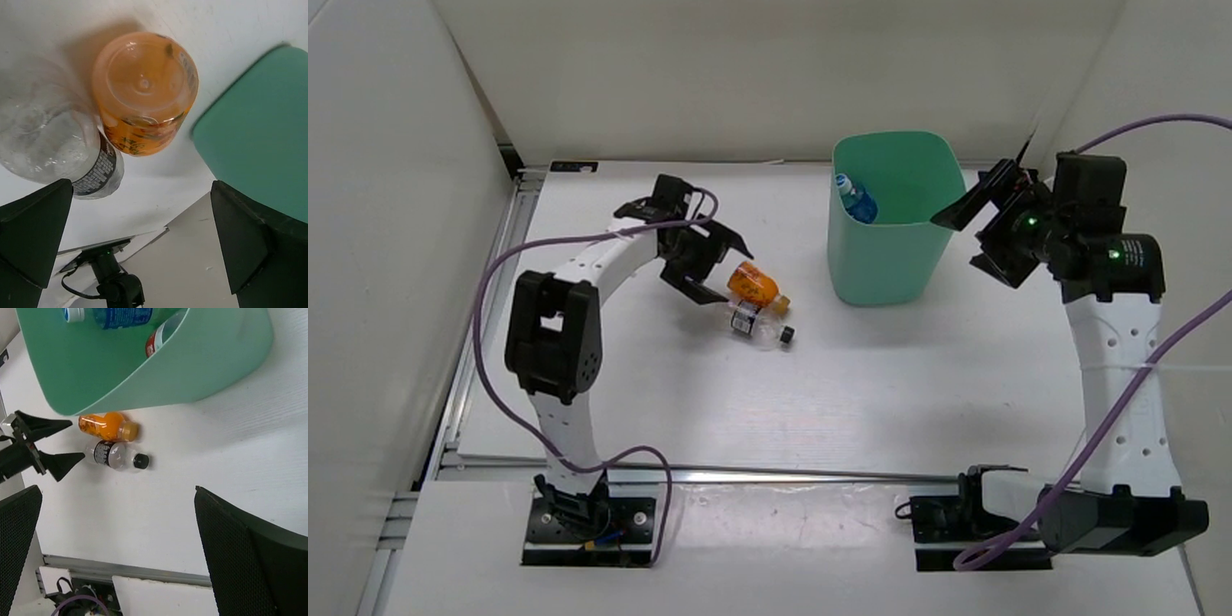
Are the gripper fingertips closer than 20 cm to the blue-label bottle near (115,310)?
no
Tell me whether the red-labelled bottle near (155,340) is left or right of the end effector.
I'd say right.
If the gripper moves 50 cm in the direction it points, is it still short of the red-labelled bottle near (155,340), or not?
no
